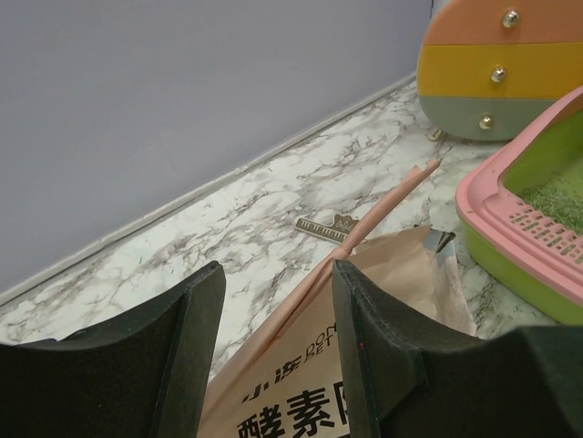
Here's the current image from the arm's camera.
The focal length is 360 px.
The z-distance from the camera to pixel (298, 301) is 0.17 metres.
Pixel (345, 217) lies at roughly 0.52 metres from the camera.
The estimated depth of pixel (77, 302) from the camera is 0.51 metres.
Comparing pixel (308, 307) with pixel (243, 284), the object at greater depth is pixel (243, 284).
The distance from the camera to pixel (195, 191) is 0.65 metres.
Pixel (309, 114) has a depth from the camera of 0.74 metres.
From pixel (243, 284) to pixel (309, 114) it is 0.41 metres.
